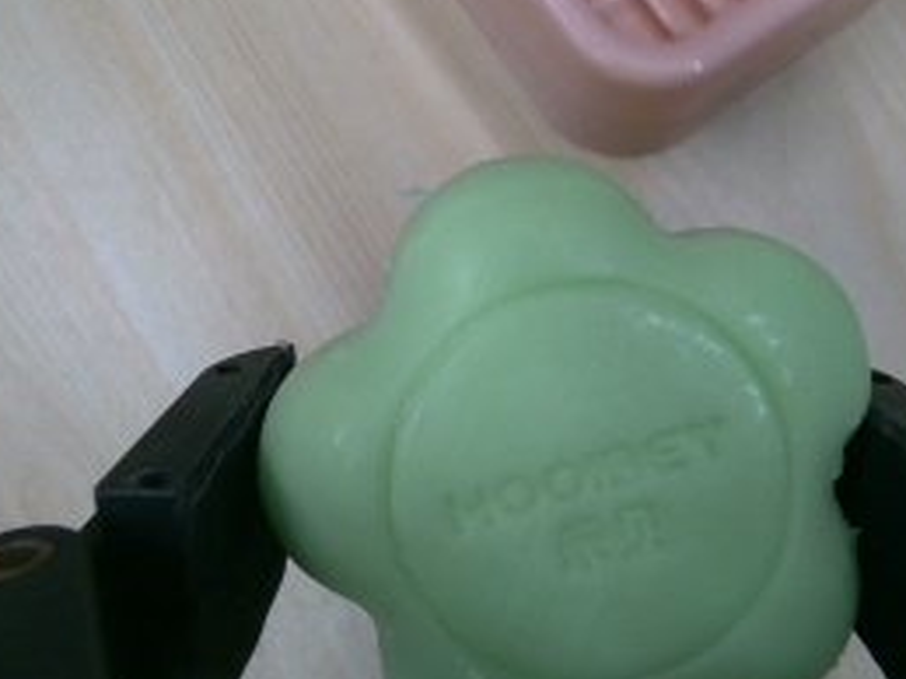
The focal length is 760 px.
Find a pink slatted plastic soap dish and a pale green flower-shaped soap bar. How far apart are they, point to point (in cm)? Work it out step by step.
Pink slatted plastic soap dish: at (641, 15), depth ~ 14.8 cm
Pale green flower-shaped soap bar: at (550, 453), depth ~ 6.8 cm
Offset across the image ~ 7.8 cm
Depth offset = 14.8 - 6.8 = 8.0 cm
Distance = sqrt(offset across the image**2 + depth offset**2) = sqrt(7.8**2 + 8.0**2) = 11.2 cm
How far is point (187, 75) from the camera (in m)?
0.163
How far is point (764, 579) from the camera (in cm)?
7.1
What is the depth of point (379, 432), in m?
0.071
